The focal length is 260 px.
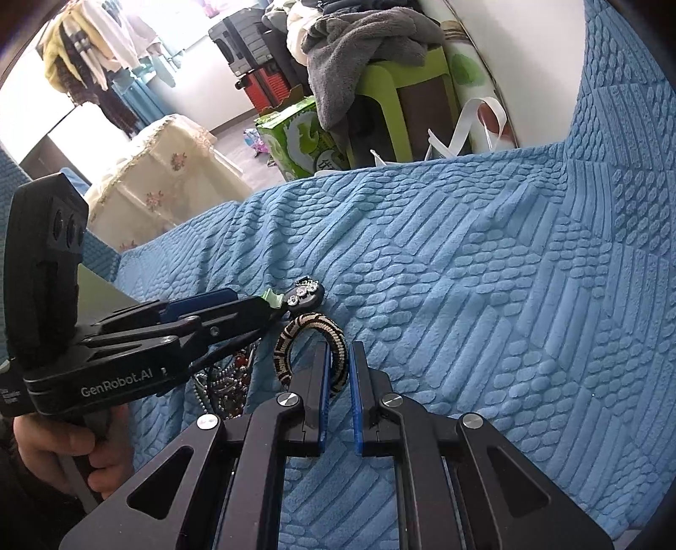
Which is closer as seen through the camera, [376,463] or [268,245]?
[376,463]

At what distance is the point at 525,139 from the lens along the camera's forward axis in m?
0.361

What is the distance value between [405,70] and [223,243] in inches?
17.85

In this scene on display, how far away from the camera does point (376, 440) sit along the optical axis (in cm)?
6.1

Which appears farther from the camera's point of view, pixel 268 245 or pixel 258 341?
pixel 268 245

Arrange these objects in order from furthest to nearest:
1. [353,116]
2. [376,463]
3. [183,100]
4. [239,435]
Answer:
[183,100] > [353,116] > [376,463] > [239,435]

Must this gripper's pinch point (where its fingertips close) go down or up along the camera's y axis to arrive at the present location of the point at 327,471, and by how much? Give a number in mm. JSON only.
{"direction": "down", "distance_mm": 72}

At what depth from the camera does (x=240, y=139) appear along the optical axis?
1581mm

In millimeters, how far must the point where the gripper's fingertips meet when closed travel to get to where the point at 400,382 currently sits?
42

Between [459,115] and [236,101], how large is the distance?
6.710 ft

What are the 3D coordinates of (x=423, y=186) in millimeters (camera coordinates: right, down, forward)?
(75, -83, 204)

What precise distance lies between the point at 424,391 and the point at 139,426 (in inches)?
10.62

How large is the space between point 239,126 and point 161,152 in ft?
5.332

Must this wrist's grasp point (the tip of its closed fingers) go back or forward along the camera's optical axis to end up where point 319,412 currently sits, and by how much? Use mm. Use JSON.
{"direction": "back", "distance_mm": 57}

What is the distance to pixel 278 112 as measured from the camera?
595 mm

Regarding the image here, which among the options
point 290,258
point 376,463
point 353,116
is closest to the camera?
point 376,463

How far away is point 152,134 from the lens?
0.505 metres

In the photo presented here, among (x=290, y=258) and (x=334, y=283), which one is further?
(x=290, y=258)

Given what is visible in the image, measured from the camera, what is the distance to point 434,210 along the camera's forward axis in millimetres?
189

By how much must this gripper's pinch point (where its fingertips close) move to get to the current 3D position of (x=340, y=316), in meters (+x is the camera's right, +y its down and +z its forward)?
(0.002, -0.015, 0.040)

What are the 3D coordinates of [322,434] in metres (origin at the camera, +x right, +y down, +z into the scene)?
(-0.004, 0.043, 0.065)

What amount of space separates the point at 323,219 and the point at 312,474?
19.4cm

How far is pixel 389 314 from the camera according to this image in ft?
0.521

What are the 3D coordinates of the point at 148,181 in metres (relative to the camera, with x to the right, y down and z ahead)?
(-0.480, -0.258, 0.499)

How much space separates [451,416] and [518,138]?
558 millimetres

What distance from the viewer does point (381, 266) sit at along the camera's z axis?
0.581 feet

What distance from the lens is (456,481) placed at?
48 mm
